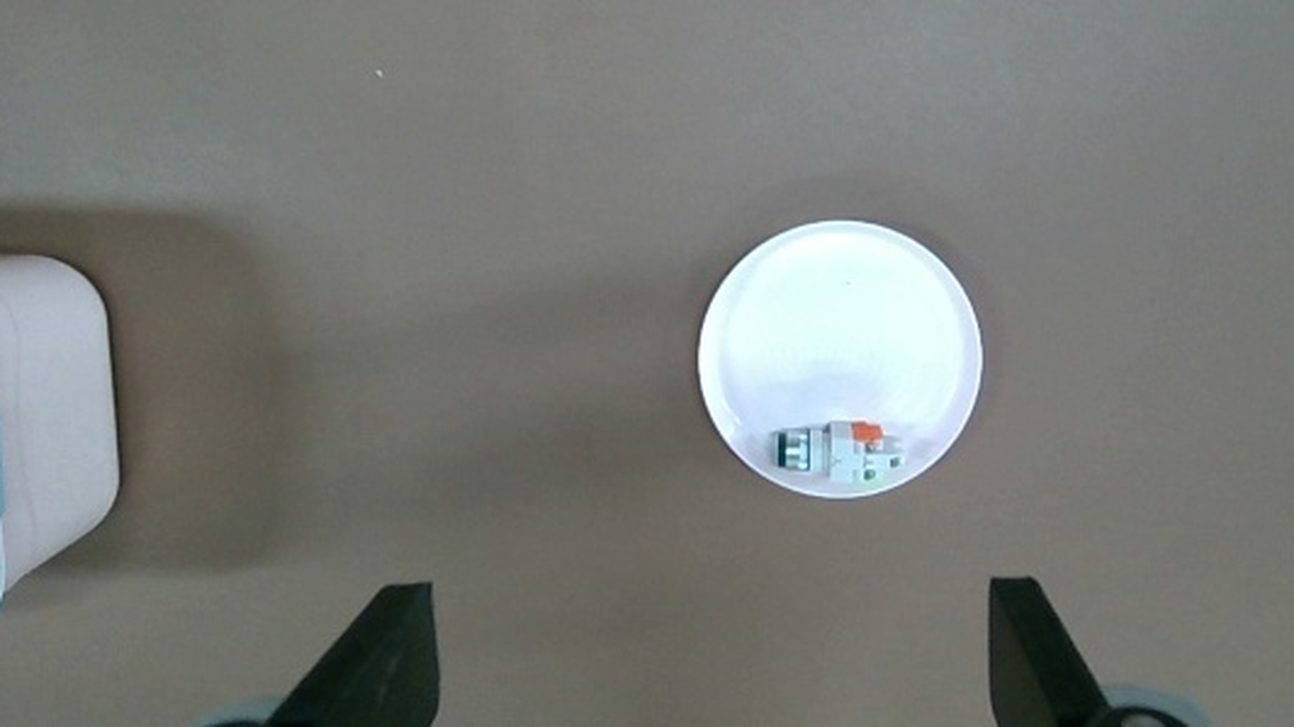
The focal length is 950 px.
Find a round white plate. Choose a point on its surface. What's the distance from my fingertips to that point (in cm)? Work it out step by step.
Where the fingertips would meet: pixel (712, 599), depth ≈ 16.4 cm
Round white plate: pixel (842, 319), depth ≈ 62.5 cm
Ahead = object depth − fingertip depth = 62.5 − 16.4 = 46.1 cm
Right of the fingertips ≈ 5.6 cm
Down from the fingertips ≈ -1.8 cm
Total distance = √(ahead² + right² + down²) = √(46.1² + 5.6² + (-1.8)²) = 46.5 cm
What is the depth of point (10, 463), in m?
0.53
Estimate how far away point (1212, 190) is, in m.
0.62
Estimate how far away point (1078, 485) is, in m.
0.64
